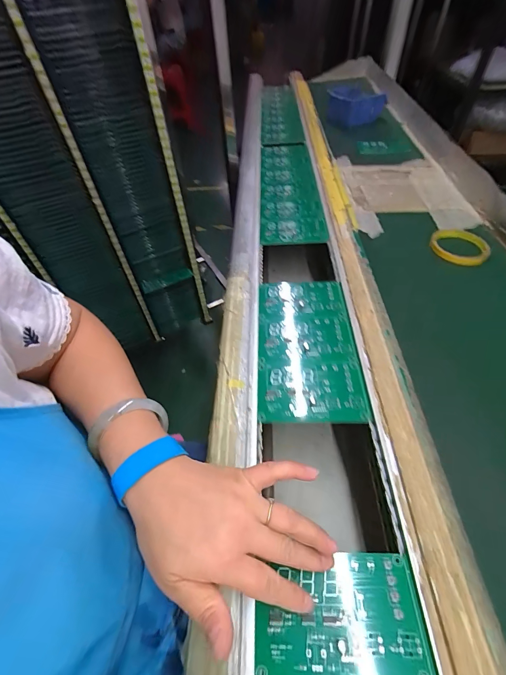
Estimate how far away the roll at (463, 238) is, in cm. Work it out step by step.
Endpoints: (429, 244), (491, 251)
Actual size ≈ 10.0 cm
Size in the image = √((491 − 429)² + (251 − 244)²) = 62 px
Focal length ≈ 310 px
Distance from the camera = focal length × actual size / size in the image = 310 × 10.0 / 62 = 50.0 cm
